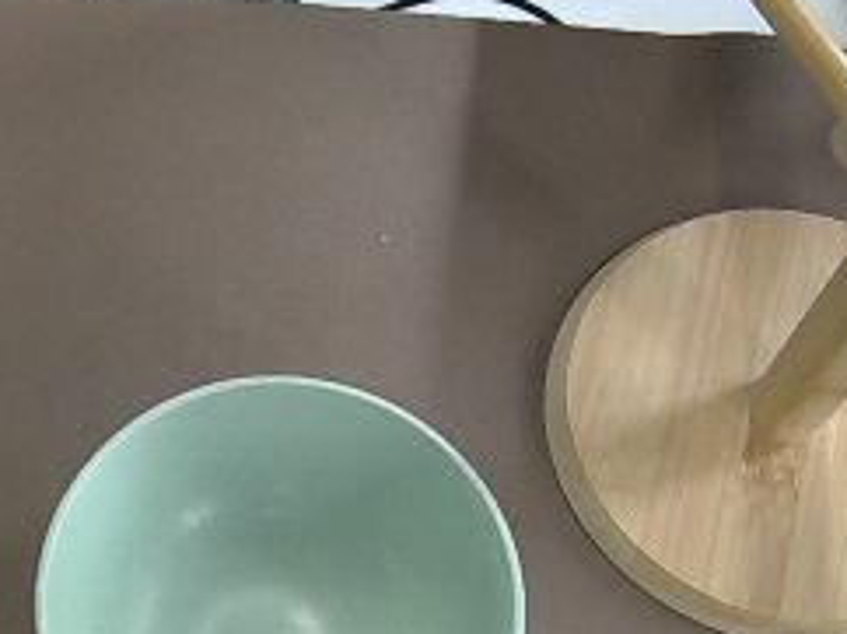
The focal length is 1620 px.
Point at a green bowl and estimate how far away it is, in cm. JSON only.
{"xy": [281, 604], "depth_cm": 48.9}
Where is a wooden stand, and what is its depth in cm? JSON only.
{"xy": [782, 408], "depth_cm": 49.0}
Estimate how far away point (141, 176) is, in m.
0.561
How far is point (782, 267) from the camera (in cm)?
53.4
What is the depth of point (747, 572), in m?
0.494
